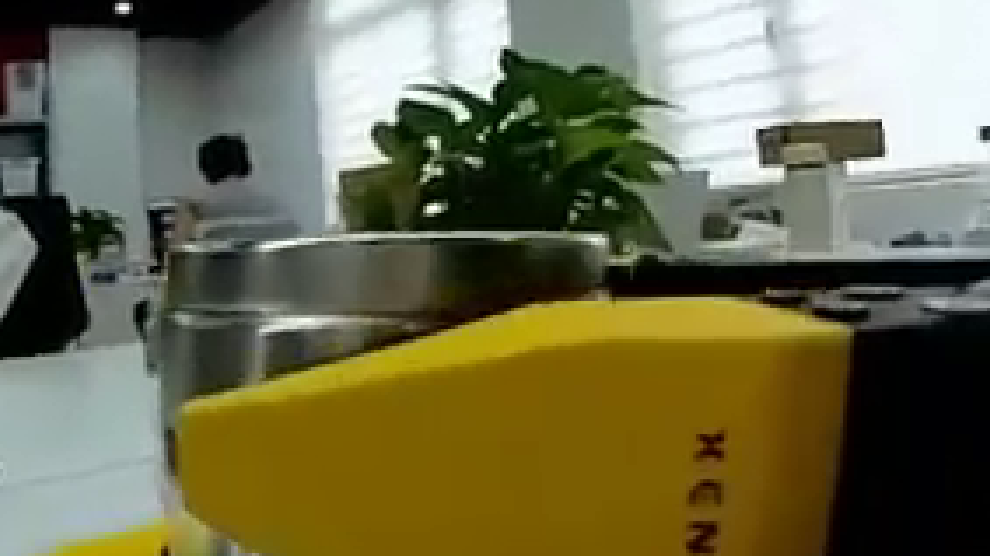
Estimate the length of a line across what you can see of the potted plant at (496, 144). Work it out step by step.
Actual size ~ 39.5 cm
Edge pixels: (371, 134), (671, 158)
Size in the image = sqrt((671 - 371)**2 + (158 - 134)**2) = 301 px
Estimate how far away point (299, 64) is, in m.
4.668
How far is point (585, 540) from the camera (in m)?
0.041
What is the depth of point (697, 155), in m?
2.412
